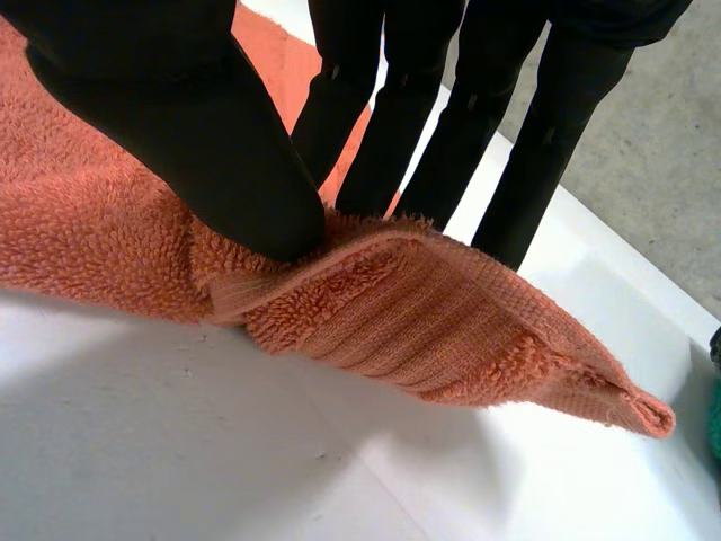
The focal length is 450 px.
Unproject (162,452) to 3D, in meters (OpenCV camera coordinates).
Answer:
(-0.044, 0.042, 0.101)

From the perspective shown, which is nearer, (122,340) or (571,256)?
(122,340)

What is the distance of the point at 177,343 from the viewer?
0.120 meters

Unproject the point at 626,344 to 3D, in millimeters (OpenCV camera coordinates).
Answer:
(179, 51, 292)

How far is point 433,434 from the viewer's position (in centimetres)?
14.6

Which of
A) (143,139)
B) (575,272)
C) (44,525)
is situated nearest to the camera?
(143,139)

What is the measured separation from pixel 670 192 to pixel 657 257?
0.263 ft

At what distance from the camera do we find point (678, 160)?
0.506 metres

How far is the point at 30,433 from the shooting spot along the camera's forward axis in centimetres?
9.1

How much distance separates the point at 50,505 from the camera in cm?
8.5

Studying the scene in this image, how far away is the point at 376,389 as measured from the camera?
0.478 feet

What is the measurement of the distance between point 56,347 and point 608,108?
0.603 m

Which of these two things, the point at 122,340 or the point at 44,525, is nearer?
the point at 44,525

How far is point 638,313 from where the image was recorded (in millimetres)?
350

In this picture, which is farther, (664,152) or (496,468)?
(664,152)

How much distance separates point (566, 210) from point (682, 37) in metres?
0.223

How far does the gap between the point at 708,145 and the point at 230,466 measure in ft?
1.954

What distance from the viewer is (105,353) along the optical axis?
10.9 centimetres

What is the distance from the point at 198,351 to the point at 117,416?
26 mm

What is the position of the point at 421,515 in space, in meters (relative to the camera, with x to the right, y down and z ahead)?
(0.018, 0.070, 0.124)

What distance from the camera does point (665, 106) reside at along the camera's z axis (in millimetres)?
500

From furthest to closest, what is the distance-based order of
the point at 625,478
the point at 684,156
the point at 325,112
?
the point at 684,156 → the point at 625,478 → the point at 325,112

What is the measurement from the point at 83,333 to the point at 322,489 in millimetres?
72
